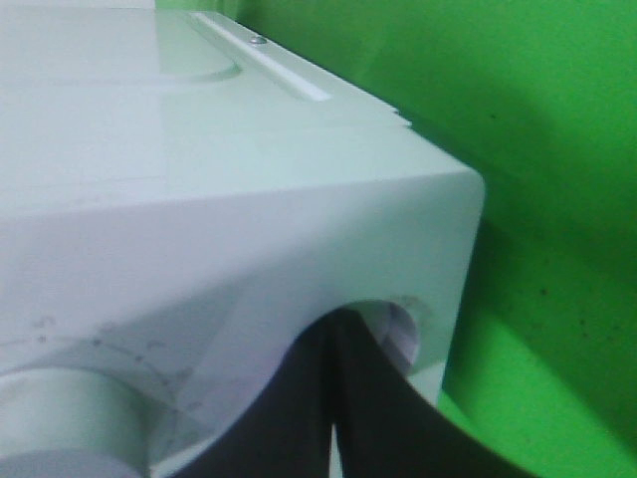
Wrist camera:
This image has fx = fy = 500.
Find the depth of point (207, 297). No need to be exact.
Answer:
about 9cm
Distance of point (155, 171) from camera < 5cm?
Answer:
no
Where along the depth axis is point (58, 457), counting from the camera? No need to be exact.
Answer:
about 7cm
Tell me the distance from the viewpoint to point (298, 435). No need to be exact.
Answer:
about 7cm
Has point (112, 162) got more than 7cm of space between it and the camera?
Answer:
yes
